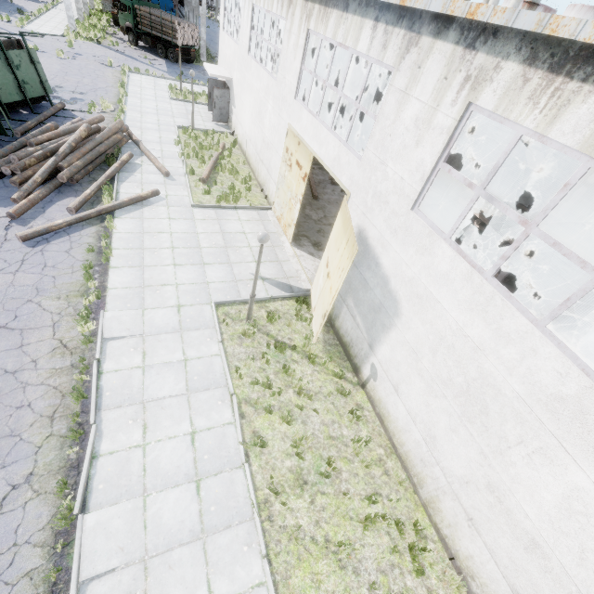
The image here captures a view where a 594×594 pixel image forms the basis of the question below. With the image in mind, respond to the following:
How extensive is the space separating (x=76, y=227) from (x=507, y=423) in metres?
13.8

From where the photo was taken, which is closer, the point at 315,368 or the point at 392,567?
the point at 392,567

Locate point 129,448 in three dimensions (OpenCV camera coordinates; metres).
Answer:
(-3.63, 3.29, 6.43)

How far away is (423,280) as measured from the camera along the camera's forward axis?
251 inches

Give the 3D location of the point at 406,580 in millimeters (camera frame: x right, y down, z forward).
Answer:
(2200, 5672, 5941)

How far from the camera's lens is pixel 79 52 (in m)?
26.7

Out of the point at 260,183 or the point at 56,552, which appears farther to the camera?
the point at 260,183

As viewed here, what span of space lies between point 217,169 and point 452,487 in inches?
664

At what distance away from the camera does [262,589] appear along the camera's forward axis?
17.6 feet

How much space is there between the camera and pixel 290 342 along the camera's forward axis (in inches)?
371

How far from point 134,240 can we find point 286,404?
8222 millimetres

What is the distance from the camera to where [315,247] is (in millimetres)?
13328

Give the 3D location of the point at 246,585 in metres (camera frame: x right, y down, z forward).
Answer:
(-0.92, 5.22, 5.38)

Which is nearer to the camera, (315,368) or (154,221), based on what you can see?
(315,368)

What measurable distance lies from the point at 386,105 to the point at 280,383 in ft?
24.6

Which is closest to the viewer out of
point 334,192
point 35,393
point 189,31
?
point 35,393

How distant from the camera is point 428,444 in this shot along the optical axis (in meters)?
6.64

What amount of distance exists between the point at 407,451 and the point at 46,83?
25154 mm

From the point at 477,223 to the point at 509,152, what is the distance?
12.3 meters

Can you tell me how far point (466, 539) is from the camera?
592cm

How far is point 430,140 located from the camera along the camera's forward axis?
19.4 feet

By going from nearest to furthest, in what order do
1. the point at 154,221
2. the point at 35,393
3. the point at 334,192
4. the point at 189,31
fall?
the point at 35,393
the point at 154,221
the point at 334,192
the point at 189,31

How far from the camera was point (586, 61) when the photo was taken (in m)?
3.71
